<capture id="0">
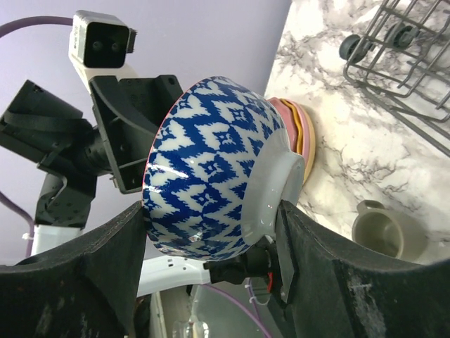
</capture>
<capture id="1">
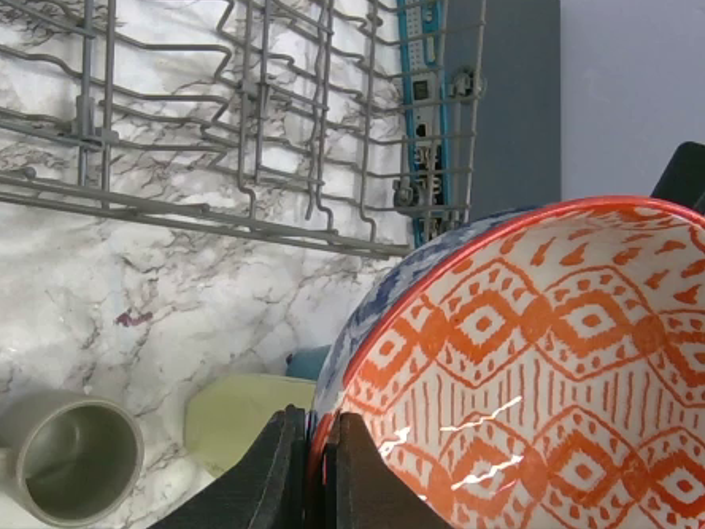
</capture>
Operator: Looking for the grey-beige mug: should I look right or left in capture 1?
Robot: left
